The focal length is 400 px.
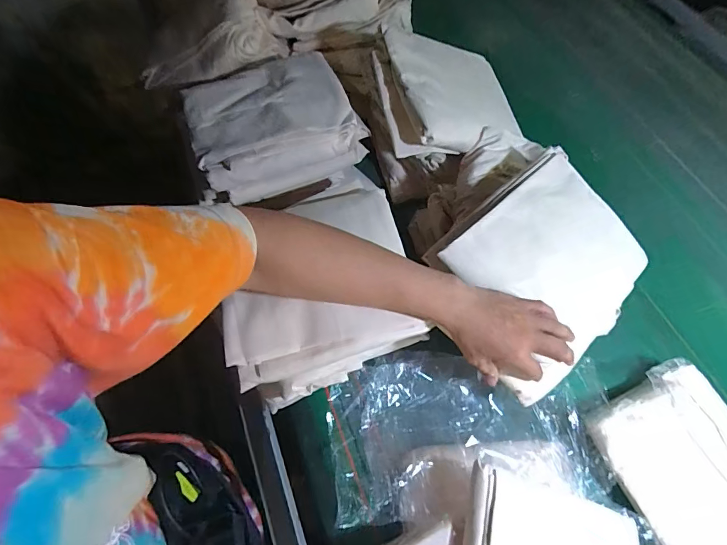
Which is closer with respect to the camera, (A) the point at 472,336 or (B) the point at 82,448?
(B) the point at 82,448

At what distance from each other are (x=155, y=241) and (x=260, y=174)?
285mm

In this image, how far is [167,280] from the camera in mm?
296

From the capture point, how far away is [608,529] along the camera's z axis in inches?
18.31

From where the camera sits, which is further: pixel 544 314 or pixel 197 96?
pixel 197 96

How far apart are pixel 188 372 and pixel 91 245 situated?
1.961ft

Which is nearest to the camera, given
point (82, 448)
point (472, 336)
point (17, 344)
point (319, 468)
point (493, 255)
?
point (17, 344)

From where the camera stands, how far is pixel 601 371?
0.612 meters

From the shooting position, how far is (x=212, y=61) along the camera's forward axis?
631 mm

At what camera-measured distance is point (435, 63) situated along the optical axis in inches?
24.02

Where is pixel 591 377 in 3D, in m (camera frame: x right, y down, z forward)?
(0.309, 0.143, 0.542)

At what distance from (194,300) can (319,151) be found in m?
0.316

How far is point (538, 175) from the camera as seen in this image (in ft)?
1.742

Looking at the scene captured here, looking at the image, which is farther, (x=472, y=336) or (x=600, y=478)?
(x=600, y=478)

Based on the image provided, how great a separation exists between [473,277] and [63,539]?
0.414m

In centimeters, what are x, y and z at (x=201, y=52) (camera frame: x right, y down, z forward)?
(-26.0, -35.3, 64.0)

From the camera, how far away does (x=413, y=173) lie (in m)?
0.720

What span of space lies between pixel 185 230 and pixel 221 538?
0.981 ft

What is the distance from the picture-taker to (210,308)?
0.342 meters

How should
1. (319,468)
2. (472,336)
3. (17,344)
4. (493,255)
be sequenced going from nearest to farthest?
(17,344), (472,336), (493,255), (319,468)

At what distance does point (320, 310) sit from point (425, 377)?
0.219 meters

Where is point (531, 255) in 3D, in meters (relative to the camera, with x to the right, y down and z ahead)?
(0.210, -0.022, 0.500)

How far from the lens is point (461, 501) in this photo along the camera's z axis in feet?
1.520
